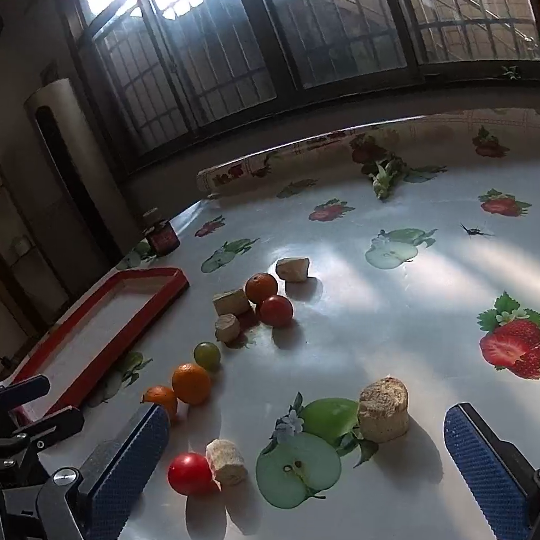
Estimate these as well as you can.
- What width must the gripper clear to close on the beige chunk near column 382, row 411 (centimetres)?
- approximately 3.0 centimetres
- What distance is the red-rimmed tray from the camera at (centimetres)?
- approximately 47.6 centimetres
